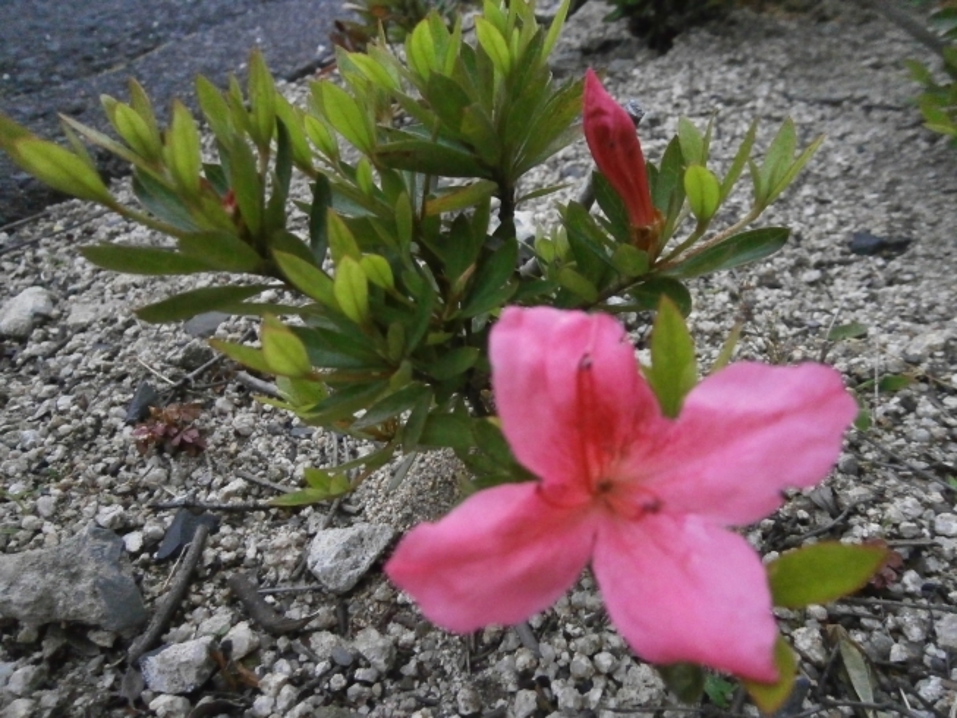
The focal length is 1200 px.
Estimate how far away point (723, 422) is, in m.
0.140
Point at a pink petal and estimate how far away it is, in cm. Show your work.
Pixel: (749, 441)
Edge pixels: (652, 491), (846, 391)
Apparent size = √((846 − 652)² + (491 − 391)²) = 218 px
Physical size ≈ 2.5 cm
Depth = focal length × physical size / apparent size = 1200 × 2.5 / 218 = 13.8 cm
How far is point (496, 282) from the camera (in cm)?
18.2
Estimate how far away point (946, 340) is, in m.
0.266
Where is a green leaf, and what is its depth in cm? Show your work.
Pixel: (197, 302)
Edge pixels: (137, 315), (271, 287)
Apparent size = √((271 − 137)² + (315 − 287)²) = 137 px
Physical size ≈ 2.0 cm
Depth = focal length × physical size / apparent size = 1200 × 2.0 / 137 = 17.5 cm
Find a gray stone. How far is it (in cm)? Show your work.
Pixel: (346, 554)
Edge pixels: (314, 575), (390, 526)
Apparent size = √((390 − 314)² + (575 − 526)²) = 90 px
Physical size ≈ 1.7 cm
Depth = focal length × physical size / apparent size = 1200 × 1.7 / 90 = 22.7 cm
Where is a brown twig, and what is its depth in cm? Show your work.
Pixel: (170, 597)
Edge pixels: (134, 663), (208, 526)
Apparent size = √((208 − 134)² + (663 − 526)²) = 156 px
Physical size ≈ 2.9 cm
Depth = focal length × physical size / apparent size = 1200 × 2.9 / 156 = 22.3 cm
